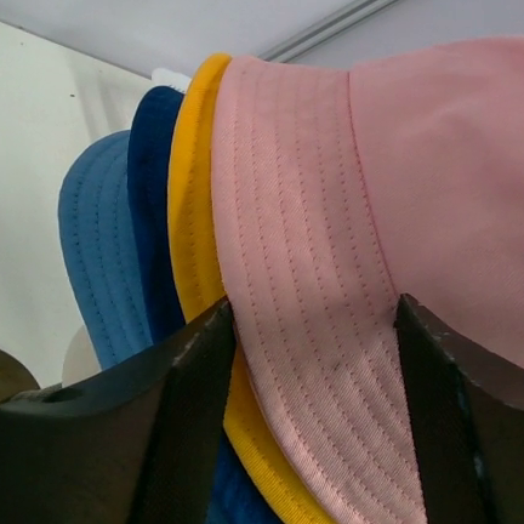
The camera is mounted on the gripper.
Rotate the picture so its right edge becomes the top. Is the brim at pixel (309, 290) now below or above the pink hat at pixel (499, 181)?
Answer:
below
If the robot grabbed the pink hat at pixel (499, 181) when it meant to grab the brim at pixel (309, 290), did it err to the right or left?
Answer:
right
